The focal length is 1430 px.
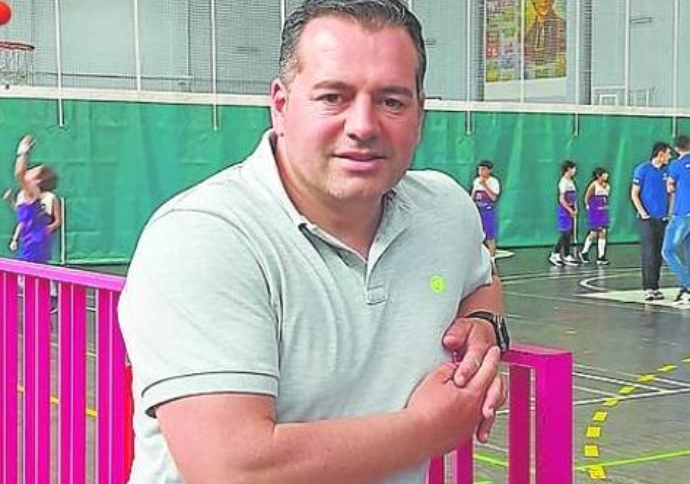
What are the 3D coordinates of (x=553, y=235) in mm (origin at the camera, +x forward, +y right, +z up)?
(28056, 4115, 132)

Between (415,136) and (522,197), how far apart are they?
84.0 feet

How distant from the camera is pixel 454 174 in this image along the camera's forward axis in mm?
26878

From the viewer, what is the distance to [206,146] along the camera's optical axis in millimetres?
24569

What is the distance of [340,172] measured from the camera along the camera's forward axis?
2.06 m

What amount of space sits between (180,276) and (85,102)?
2193cm

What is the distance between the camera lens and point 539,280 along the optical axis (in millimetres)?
20801

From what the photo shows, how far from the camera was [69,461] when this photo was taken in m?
4.23

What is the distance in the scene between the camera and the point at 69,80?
76.1ft

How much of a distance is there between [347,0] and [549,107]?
1016 inches

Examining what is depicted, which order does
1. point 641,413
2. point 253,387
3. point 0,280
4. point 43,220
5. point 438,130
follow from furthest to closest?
point 438,130, point 43,220, point 641,413, point 0,280, point 253,387

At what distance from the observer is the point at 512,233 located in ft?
90.1

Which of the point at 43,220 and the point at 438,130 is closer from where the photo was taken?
the point at 43,220

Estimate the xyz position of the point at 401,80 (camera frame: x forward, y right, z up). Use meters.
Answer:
(2.05, 0.08, 0.23)

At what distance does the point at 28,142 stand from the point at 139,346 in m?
15.6

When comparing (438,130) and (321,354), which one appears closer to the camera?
(321,354)

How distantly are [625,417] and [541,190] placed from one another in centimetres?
1782

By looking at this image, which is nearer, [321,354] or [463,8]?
[321,354]

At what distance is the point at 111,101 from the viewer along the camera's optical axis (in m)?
23.6

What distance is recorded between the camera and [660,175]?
1832cm

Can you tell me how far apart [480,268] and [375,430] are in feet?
1.81

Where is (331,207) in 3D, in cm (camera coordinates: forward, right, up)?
(209, -2, 5)

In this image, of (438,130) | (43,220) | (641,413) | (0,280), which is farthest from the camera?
(438,130)
